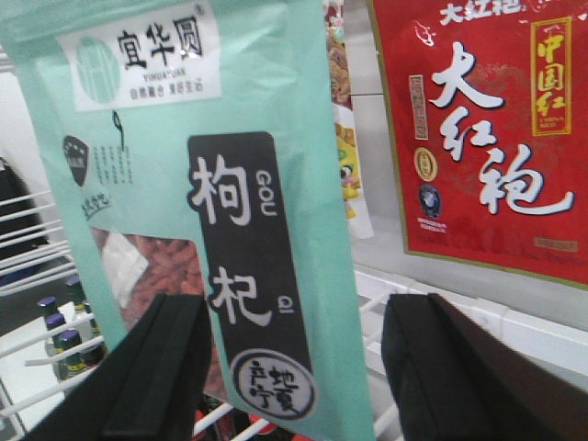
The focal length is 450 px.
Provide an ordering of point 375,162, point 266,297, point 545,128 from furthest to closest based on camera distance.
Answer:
point 375,162 → point 545,128 → point 266,297

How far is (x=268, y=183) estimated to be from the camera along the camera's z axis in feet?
0.41

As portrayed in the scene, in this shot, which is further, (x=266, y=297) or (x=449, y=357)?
(x=266, y=297)

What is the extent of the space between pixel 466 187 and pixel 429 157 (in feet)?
0.11

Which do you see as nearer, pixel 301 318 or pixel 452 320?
pixel 452 320

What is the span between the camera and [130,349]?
0.299ft

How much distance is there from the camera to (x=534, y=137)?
27.8 centimetres

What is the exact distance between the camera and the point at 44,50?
161 mm

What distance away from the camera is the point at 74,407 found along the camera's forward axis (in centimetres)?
7.6

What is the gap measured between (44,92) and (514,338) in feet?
1.23

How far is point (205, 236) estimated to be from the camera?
5.60 inches

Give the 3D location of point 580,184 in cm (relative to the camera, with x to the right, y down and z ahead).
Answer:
(17.2, -1.3, 27.3)

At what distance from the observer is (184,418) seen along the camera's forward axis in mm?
88

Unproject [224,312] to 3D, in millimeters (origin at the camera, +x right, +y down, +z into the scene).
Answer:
(-23, 35, 149)

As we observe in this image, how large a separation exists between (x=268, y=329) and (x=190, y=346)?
51 mm

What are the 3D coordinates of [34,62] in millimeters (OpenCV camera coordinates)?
(-95, -53, 167)

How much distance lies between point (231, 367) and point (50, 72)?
12.4 centimetres

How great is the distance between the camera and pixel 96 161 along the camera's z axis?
0.531ft

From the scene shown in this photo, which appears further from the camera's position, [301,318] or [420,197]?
[420,197]

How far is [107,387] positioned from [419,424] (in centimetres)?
5.5

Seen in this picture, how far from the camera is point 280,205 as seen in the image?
128mm

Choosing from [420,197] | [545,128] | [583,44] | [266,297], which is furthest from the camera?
[420,197]

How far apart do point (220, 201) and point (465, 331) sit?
0.08 metres
